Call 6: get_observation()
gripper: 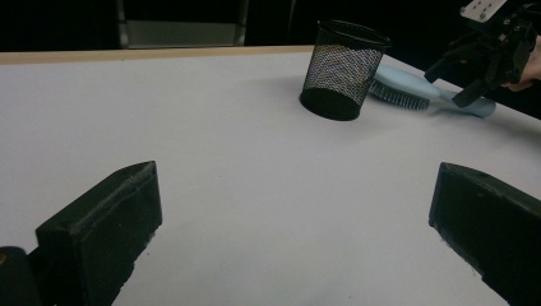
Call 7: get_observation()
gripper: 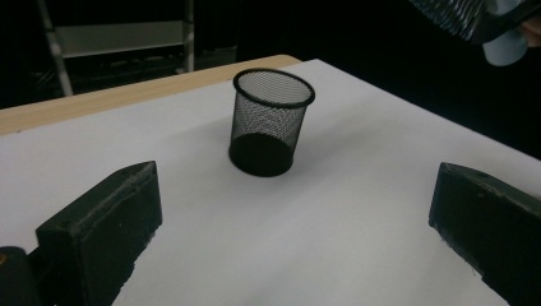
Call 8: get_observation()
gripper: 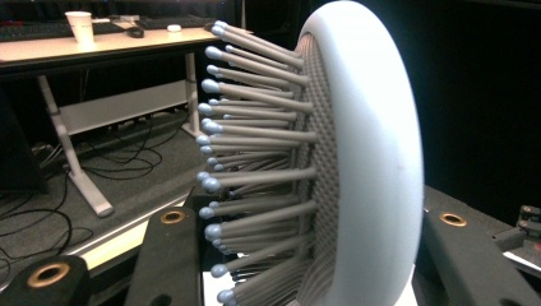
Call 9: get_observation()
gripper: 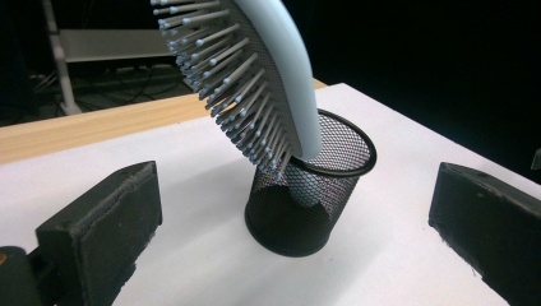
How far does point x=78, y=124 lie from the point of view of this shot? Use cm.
34.3 cm
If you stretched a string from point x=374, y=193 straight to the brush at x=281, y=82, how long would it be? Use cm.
26.8 cm
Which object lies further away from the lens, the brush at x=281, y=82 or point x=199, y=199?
point x=199, y=199
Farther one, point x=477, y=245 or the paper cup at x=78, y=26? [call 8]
the paper cup at x=78, y=26
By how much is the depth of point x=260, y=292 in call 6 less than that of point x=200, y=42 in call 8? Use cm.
98.8 cm
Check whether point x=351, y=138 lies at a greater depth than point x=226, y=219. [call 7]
yes
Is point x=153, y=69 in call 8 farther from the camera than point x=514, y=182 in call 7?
yes
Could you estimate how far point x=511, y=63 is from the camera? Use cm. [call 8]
95.9 cm
